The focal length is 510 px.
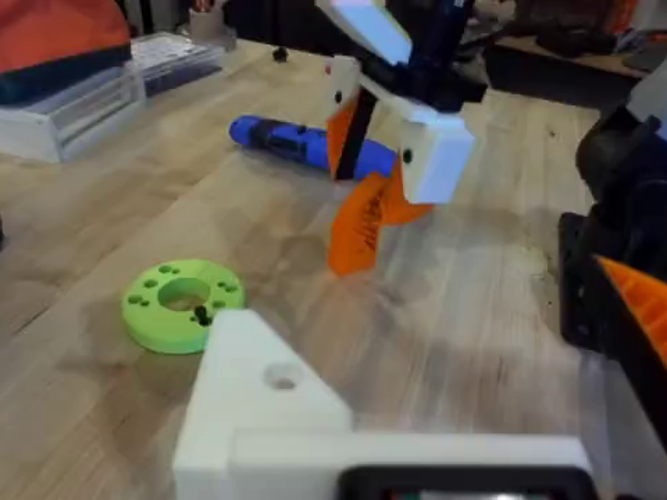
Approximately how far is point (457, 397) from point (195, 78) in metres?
0.646

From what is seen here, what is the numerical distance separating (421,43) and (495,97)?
1.943ft

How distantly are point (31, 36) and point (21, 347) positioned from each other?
366 millimetres

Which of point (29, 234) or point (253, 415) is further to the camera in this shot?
point (29, 234)

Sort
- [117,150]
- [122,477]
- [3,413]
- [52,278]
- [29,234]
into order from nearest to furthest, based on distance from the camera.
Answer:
[122,477]
[3,413]
[52,278]
[29,234]
[117,150]

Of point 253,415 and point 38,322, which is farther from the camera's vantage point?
point 38,322

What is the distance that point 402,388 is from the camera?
0.351m

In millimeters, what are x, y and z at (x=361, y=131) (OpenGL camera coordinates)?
(24, 98, -419)

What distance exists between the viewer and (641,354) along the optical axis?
177 millimetres

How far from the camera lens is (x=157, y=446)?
0.999ft

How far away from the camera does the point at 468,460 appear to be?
0.317ft

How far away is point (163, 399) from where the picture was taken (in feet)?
1.084

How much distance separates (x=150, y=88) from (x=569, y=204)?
573mm

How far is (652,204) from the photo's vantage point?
367mm

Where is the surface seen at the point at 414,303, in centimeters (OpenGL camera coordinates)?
(6.8, -4.5, -42.3)

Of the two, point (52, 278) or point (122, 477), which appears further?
point (52, 278)

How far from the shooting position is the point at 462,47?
339mm

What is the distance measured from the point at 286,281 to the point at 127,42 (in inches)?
17.31

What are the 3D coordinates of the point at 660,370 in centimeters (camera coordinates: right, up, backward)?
(11.2, -4.1, -16.9)

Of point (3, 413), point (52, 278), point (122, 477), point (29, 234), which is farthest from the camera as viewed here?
point (29, 234)

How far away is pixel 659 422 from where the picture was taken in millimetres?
161

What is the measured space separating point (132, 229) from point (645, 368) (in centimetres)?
42.5

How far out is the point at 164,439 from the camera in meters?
0.308
